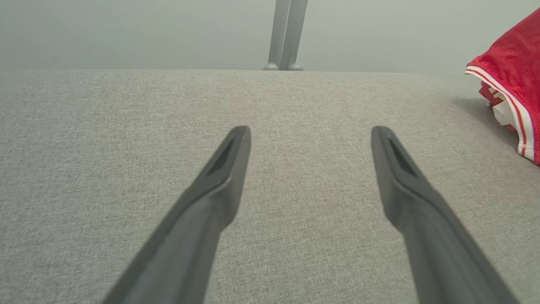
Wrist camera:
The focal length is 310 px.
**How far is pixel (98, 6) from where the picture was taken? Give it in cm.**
57.1 cm

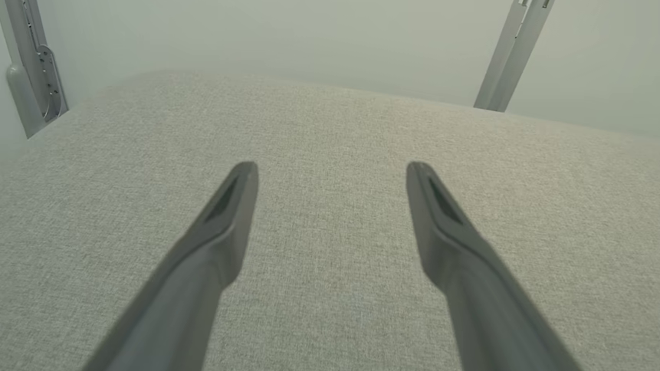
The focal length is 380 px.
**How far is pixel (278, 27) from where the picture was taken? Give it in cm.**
73.9 cm

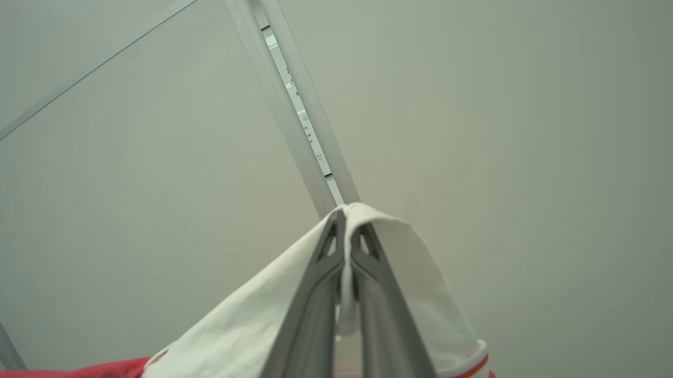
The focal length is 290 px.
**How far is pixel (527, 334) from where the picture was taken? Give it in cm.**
52.0 cm

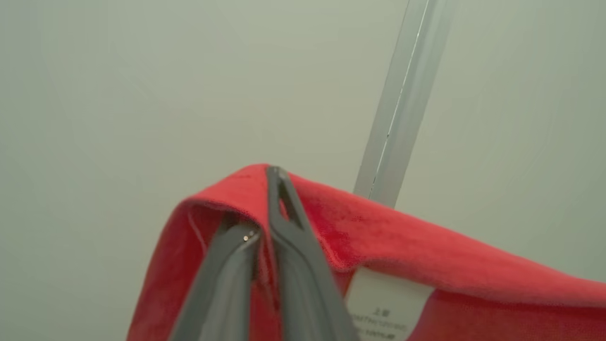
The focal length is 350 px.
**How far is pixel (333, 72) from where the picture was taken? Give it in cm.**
47.9 cm

